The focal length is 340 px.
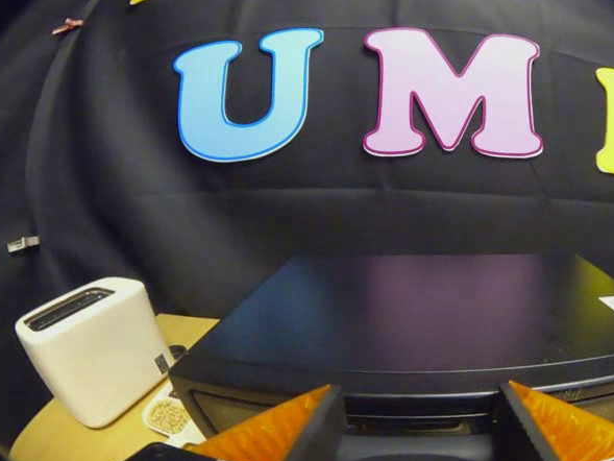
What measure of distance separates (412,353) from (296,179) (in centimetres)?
51.9

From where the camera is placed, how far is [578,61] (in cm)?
47.5

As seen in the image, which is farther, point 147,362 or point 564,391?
point 147,362

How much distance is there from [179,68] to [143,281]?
1.774ft

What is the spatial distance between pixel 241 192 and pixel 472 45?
0.560 metres

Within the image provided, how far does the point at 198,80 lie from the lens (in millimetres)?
641

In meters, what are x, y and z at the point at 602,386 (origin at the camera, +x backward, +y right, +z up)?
(-0.095, 0.127, -0.083)

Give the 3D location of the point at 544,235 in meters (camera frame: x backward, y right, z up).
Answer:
(-0.561, 0.467, -0.004)

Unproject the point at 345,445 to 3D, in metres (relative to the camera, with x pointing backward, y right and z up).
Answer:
(-0.113, 0.008, -0.099)

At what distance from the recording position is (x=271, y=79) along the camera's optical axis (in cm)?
61.4

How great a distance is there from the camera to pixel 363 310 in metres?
0.212

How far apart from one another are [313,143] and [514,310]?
0.518 m

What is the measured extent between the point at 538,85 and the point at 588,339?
0.635 meters

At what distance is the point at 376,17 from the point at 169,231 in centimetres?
64.8

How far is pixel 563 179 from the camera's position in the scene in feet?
1.750

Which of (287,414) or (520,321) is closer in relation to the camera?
(287,414)

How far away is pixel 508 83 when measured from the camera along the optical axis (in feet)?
1.719

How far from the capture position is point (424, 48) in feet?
1.790

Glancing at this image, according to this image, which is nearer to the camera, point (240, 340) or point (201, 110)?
point (240, 340)

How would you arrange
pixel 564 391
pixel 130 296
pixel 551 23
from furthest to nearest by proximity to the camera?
pixel 551 23 > pixel 130 296 > pixel 564 391

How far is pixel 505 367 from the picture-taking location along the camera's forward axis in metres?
0.127

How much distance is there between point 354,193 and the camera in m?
0.621

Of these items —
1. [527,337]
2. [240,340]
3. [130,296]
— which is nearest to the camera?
[527,337]
